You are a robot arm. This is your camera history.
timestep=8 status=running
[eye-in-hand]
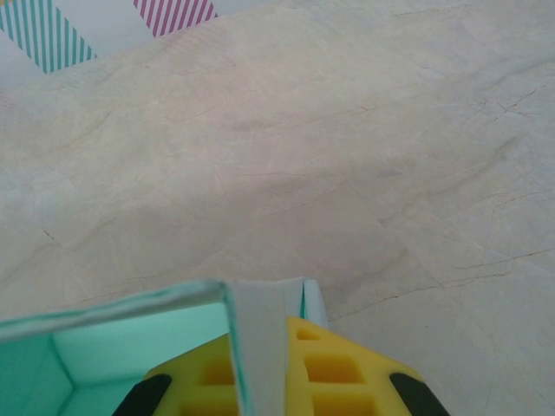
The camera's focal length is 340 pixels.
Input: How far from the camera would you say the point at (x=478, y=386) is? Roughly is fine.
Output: 15 cm
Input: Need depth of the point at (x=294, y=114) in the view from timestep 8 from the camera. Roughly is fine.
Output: 27 cm
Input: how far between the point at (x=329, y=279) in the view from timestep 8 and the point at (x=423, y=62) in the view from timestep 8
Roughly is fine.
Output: 18 cm
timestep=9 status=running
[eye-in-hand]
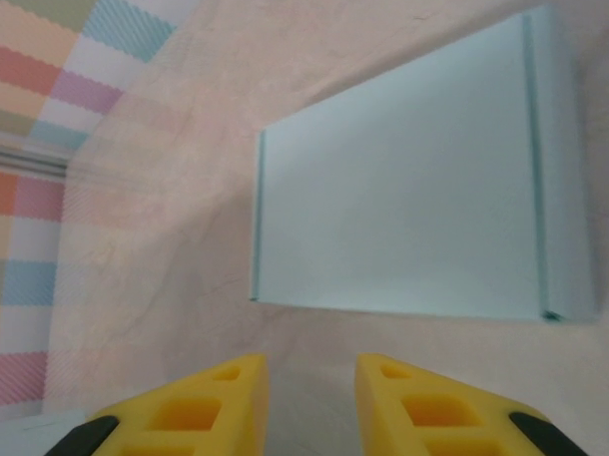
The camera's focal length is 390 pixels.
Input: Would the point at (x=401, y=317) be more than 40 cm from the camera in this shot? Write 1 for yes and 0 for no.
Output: 0
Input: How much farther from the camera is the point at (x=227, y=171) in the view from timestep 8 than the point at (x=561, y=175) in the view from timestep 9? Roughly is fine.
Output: 14 cm
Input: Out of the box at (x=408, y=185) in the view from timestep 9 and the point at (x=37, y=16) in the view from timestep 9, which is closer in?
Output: the box at (x=408, y=185) in the view from timestep 9
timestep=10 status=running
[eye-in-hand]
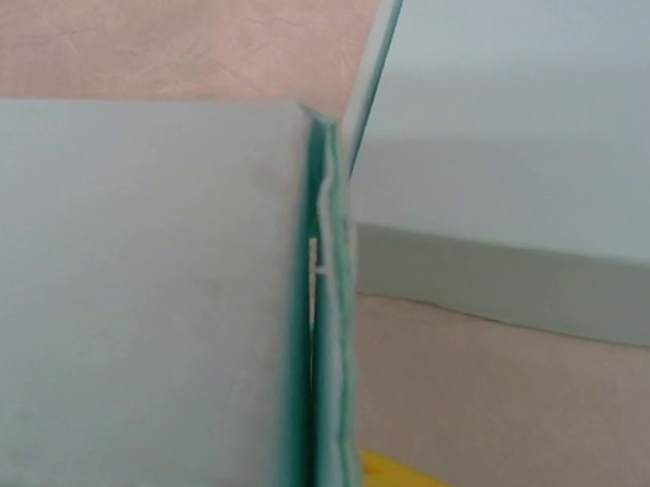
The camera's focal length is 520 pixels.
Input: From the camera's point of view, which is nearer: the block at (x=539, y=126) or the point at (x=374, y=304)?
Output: the block at (x=539, y=126)
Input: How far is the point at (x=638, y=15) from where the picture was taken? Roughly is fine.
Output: 16 cm
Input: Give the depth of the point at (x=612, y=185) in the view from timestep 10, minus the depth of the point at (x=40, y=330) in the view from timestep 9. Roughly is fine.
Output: -63 cm
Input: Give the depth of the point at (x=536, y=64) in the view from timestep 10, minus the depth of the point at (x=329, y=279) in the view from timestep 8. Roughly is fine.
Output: -3 cm
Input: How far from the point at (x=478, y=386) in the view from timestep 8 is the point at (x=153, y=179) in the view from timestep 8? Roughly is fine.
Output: 25 cm
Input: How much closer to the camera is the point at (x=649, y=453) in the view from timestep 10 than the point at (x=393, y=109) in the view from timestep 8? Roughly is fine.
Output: 10 cm
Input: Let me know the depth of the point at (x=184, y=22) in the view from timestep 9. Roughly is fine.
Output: 45 cm
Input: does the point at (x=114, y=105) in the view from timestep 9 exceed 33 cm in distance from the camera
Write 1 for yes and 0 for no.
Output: 1
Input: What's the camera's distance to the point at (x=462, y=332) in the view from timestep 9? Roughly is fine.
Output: 17 cm
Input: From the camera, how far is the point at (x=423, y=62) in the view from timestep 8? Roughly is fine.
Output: 25 cm
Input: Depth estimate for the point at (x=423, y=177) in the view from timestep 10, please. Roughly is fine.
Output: 14 cm
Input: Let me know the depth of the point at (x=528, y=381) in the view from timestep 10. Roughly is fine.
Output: 15 cm
